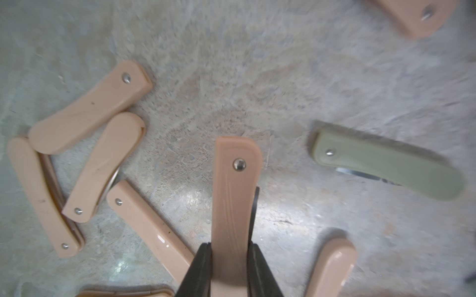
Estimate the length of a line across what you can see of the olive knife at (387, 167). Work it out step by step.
Actual size ~ 2.1 cm
Edge pixels: (384, 181), (393, 148)
Size in pixels = sqrt((393 - 384)**2 + (181 - 148)**2) = 34 px
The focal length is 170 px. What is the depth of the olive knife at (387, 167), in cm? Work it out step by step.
Distance from the camera = focal length * actual size / size in pixels = 170 * 2.1 / 34 = 10.5 cm
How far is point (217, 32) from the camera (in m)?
0.10
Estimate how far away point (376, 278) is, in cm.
13.3
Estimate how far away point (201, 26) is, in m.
0.10
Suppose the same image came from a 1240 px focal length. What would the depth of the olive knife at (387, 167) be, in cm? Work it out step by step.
Distance from the camera = focal length * actual size / size in pixels = 1240 * 2.1 / 34 = 76.6 cm
